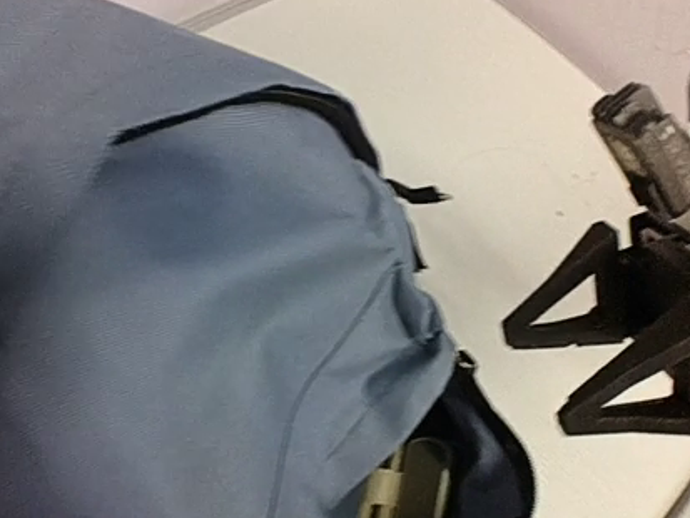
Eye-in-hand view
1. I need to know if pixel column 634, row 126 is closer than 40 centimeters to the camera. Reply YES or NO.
YES
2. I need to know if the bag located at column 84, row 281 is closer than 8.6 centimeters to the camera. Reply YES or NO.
NO
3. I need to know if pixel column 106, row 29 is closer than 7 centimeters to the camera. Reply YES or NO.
NO
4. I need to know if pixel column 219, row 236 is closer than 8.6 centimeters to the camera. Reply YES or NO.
NO
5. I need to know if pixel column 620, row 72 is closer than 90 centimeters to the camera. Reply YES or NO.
YES
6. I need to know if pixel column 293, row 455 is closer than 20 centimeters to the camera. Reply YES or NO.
NO
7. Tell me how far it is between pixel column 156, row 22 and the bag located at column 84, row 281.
7.7 centimeters
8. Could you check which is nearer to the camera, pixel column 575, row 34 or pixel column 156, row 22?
Pixel column 156, row 22
